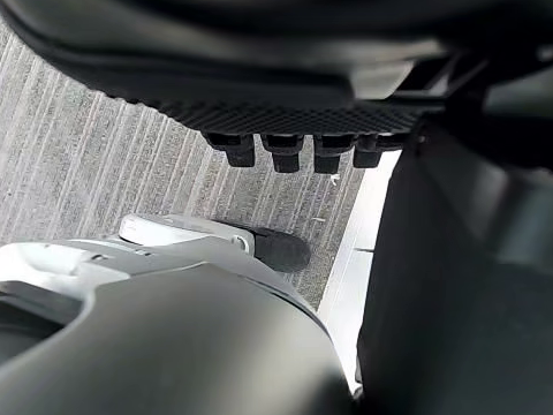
Of point (x=86, y=387) and point (x=260, y=225), which one is farther from the camera?
Answer: point (x=260, y=225)
Depth of point (x=214, y=368) from the viewer?
Answer: 6.7 centimetres
Would you say point (x=297, y=113) lies more than 10 centimetres from where the camera is?
Answer: no
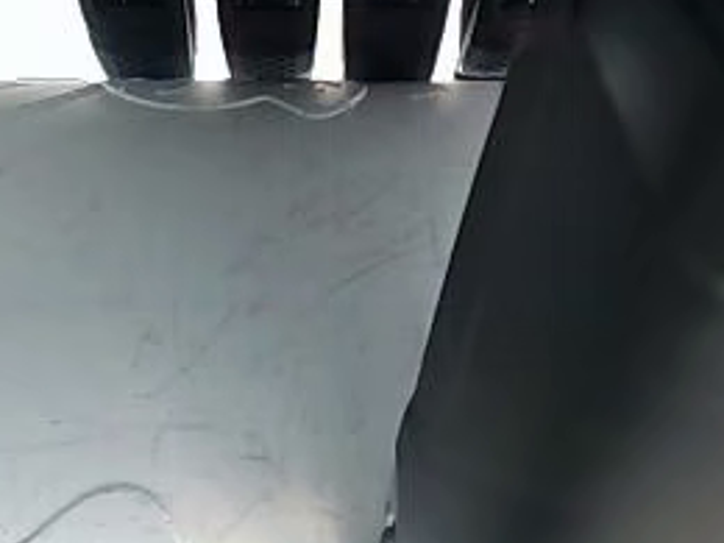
Of point (x=519, y=257) and point (x=215, y=441), which one is farther from the camera?
Answer: point (x=215, y=441)
Depth of point (x=480, y=524) from the viewer?
Answer: 6.4 centimetres
Would you say point (x=374, y=126) lies more than 4 centimetres from where the camera is?
Answer: yes
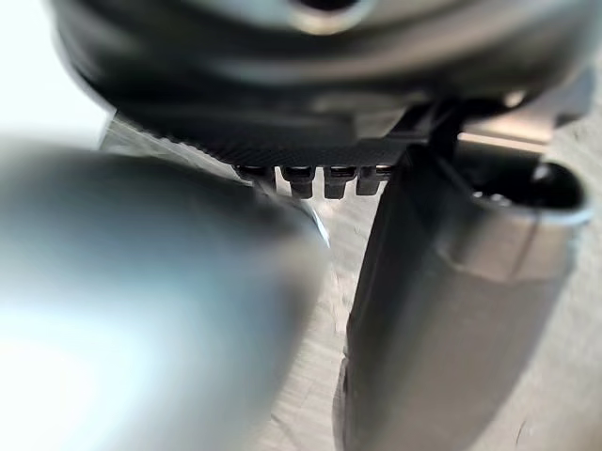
Of point (x=23, y=421) and point (x=80, y=278), which one is farther from the camera?
Answer: point (x=80, y=278)
Depth of point (x=356, y=357) from the viewer?
Answer: 6.3 centimetres
Would you say point (x=31, y=222) lies more than 20 centimetres from where the camera is?
Answer: no
